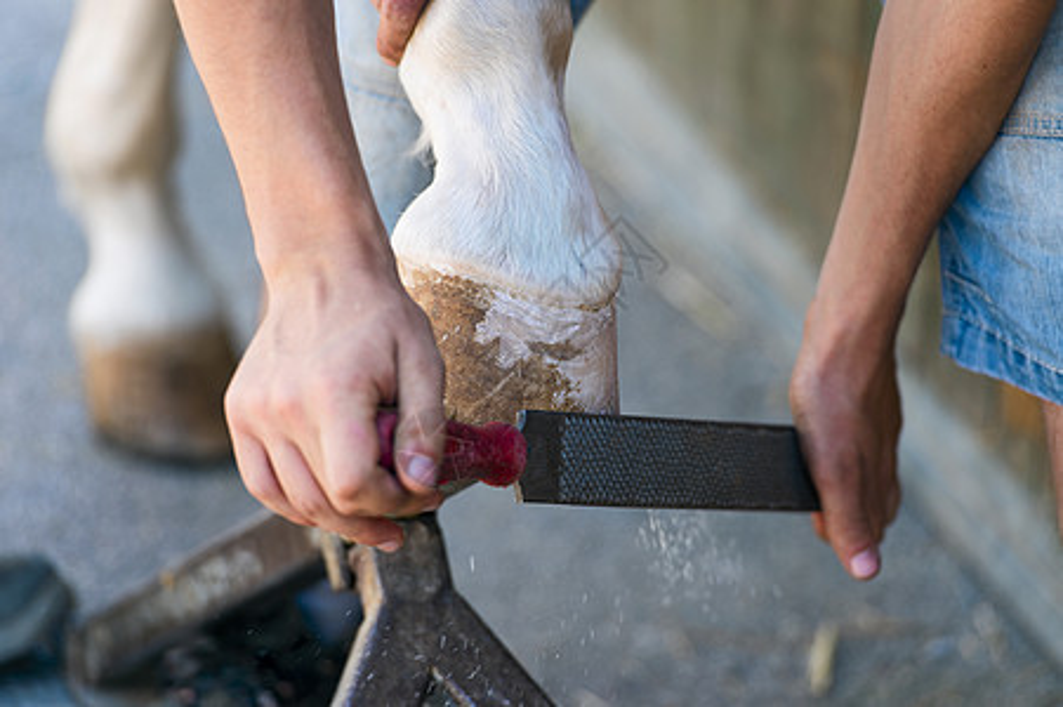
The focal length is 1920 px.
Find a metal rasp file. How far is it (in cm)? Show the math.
Location: (663, 463)
Edge pixels: (529, 456), (807, 472)
Span in the image = √((807 - 529)² + (472 - 456)²) = 278 px
True span ≈ 16.9 cm
Depth = focal length × true span / span in the image = 1920 × 16.9 / 278 = 116.7 cm
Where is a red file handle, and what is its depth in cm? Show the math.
Location: (467, 451)
Edge pixels: (378, 437), (526, 460)
Span in the image = √((526 - 378)² + (460 - 437)²) = 150 px
True span ≈ 8.3 cm
Depth = focal length × true span / span in the image = 1920 × 8.3 / 150 = 106.2 cm
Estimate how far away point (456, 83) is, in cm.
120.2
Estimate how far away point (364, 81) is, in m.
1.387
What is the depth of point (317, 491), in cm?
103.8
